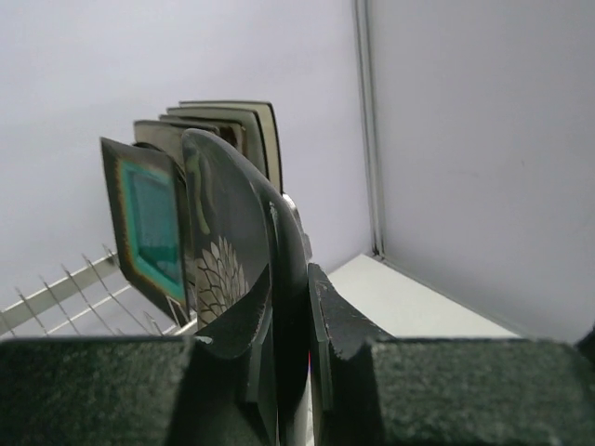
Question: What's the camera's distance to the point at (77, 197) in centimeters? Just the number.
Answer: 60.5

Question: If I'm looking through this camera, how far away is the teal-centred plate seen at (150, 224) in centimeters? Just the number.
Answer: 46.8

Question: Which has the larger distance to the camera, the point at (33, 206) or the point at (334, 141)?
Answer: point at (334, 141)

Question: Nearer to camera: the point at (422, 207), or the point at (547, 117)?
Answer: point at (547, 117)

